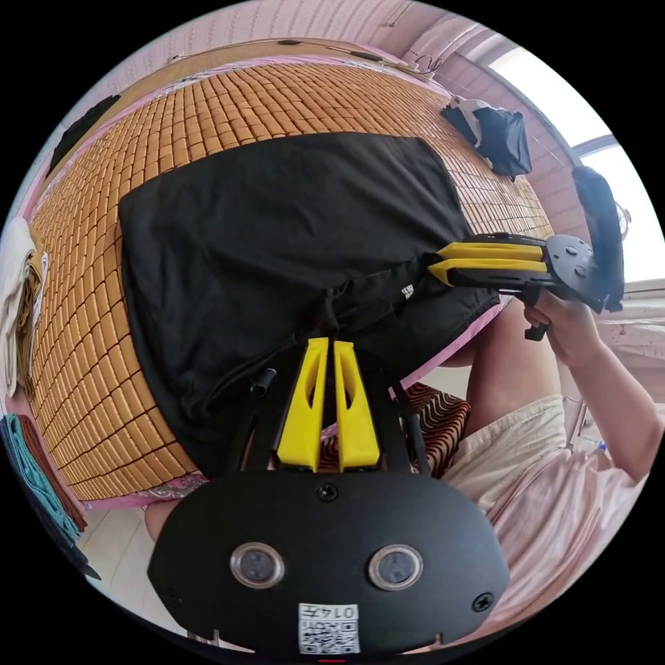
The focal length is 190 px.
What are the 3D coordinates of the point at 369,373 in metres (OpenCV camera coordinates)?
(0.017, 0.017, 0.094)

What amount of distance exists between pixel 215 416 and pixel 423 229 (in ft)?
1.052

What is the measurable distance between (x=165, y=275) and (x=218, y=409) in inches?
5.67

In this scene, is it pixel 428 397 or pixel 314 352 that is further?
pixel 428 397

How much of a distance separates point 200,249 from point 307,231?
11.1cm

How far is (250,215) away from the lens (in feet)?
0.540

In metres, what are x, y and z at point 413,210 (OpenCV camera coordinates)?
(0.101, -0.166, 0.208)

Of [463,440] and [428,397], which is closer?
[463,440]

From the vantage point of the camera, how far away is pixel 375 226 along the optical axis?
197mm

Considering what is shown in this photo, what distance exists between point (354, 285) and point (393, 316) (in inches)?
2.16

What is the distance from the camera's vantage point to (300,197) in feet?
0.579

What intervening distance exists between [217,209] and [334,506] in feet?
0.809

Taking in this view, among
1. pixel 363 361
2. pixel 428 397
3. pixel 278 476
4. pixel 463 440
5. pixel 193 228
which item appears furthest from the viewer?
pixel 428 397

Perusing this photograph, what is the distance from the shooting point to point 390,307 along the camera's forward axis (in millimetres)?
201

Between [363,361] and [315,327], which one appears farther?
[315,327]

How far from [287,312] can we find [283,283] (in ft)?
0.090

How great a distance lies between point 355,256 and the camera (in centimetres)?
19.3

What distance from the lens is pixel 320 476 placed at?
0.049 meters

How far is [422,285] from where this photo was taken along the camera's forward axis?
8.28 inches

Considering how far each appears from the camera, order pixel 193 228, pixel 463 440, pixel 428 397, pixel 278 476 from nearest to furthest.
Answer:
1. pixel 278 476
2. pixel 193 228
3. pixel 463 440
4. pixel 428 397

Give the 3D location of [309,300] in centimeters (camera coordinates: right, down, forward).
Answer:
(-2.4, -3.6, 18.3)

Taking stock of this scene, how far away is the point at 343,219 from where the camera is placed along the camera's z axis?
0.617 feet

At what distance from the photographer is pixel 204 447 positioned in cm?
15.4
